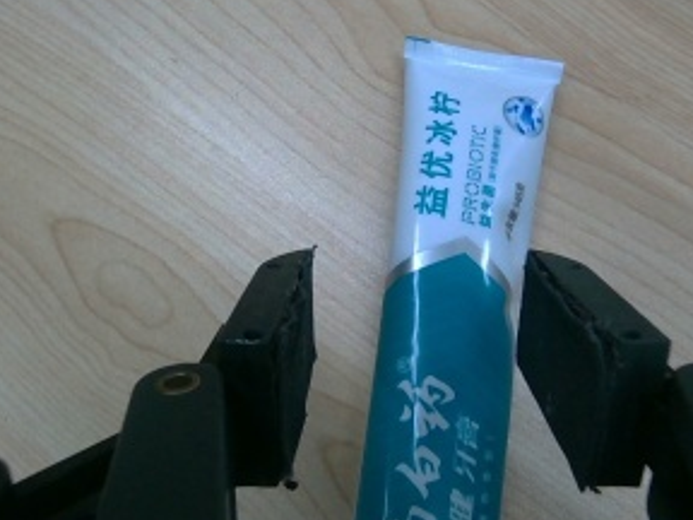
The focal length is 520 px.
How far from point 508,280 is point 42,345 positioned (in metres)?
0.125

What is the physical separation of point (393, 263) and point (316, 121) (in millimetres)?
55

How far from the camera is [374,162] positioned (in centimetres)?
15.3

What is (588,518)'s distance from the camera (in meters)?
0.127

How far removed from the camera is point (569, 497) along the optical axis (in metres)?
0.128

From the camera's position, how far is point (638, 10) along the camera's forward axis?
16.0 cm

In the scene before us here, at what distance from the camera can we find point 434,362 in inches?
4.60

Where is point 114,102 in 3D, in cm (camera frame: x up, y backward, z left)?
(4.8, -16.2, 7.0)

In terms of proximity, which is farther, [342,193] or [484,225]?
[342,193]

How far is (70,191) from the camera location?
156 mm

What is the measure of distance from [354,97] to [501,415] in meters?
0.099

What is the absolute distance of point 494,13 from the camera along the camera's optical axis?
16.3 centimetres

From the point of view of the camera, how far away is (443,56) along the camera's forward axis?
0.150 metres

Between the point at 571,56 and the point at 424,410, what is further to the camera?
the point at 571,56

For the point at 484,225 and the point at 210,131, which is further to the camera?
the point at 210,131

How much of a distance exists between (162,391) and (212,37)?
13.2 centimetres

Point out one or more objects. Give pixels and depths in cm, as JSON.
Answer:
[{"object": "tabletop", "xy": [85, 150], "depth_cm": 15.9}, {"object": "toothpaste tube", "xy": [455, 294], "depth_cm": 12.2}]

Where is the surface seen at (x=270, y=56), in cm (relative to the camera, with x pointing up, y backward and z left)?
(6.3, -16.3, 2.3)
